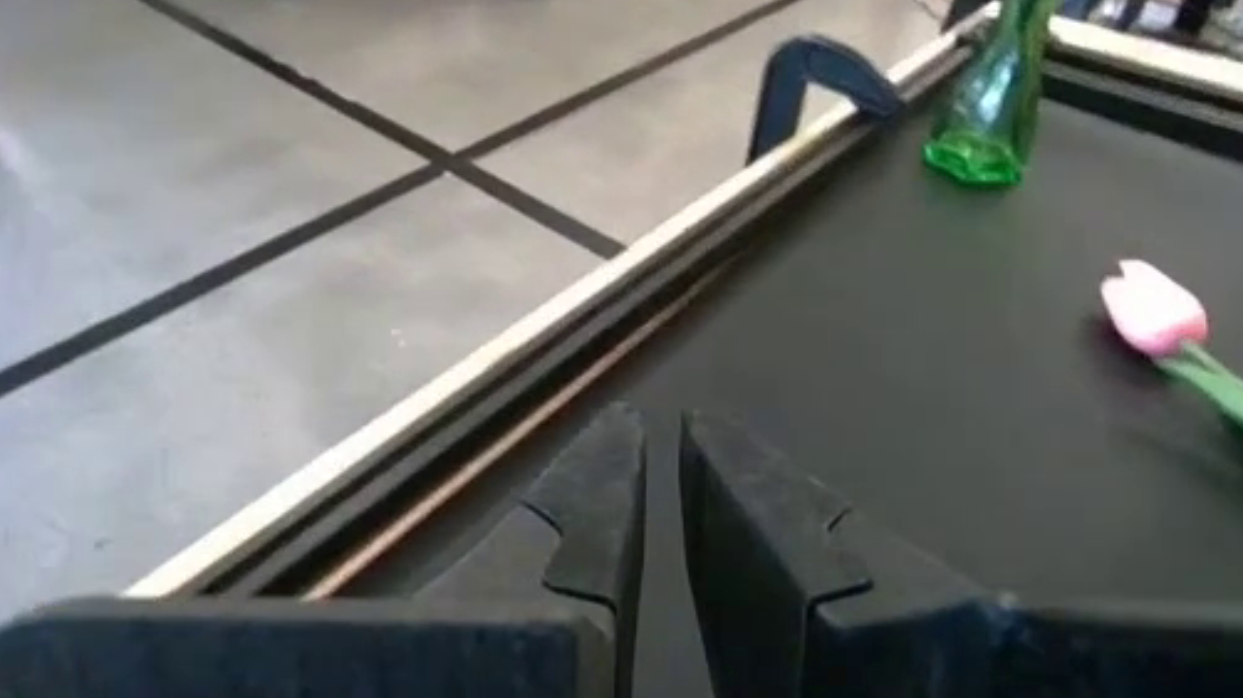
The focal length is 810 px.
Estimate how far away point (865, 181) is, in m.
0.476
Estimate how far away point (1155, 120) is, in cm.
53.6
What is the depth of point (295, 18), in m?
2.943
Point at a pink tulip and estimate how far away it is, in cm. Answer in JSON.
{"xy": [1157, 310], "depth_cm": 35.8}
